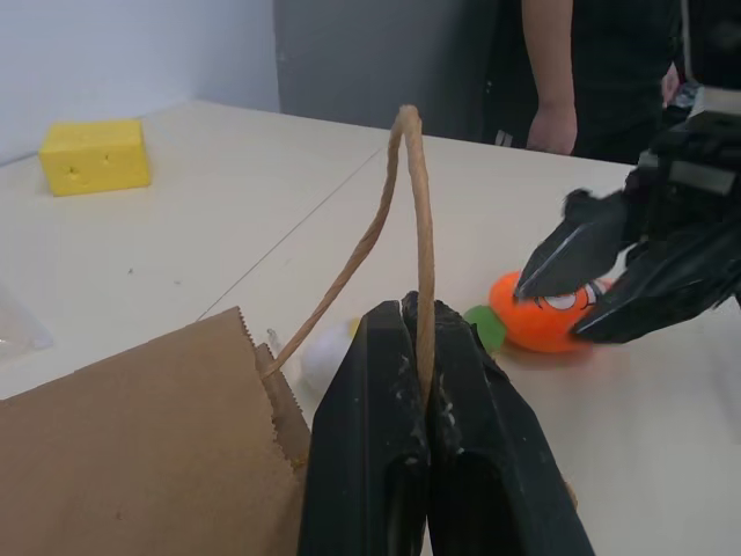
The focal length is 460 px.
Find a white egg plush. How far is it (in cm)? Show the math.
Pixel: (322, 356)
Endpoints: (308, 383), (340, 323)
Size in pixels = sqrt((340 - 308)^2 + (383 - 323)^2) = 68 px
Physical size ≈ 3.8 cm
Distance from the camera = focal length * physical size / size in pixels = 460 * 3.8 / 68 = 25.7 cm
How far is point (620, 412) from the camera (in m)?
0.26
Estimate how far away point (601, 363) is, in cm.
29.5
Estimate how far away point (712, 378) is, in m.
0.29
